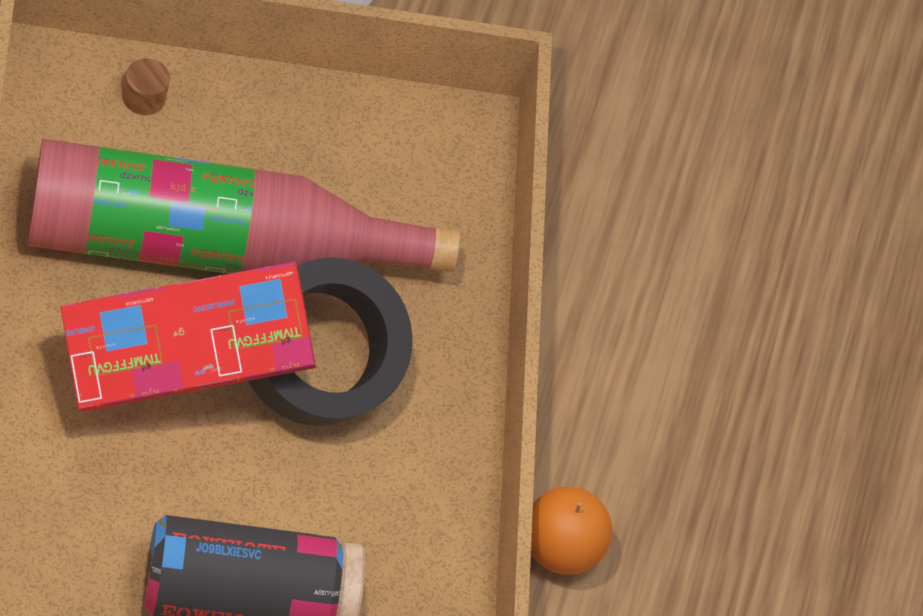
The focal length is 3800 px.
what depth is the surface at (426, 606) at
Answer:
About 260 centimeters
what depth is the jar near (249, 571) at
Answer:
About 251 centimeters
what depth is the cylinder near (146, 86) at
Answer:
About 275 centimeters
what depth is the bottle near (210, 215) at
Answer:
About 265 centimeters
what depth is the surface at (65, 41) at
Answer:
About 279 centimeters
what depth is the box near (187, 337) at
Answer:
About 258 centimeters
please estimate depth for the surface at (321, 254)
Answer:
About 267 centimeters
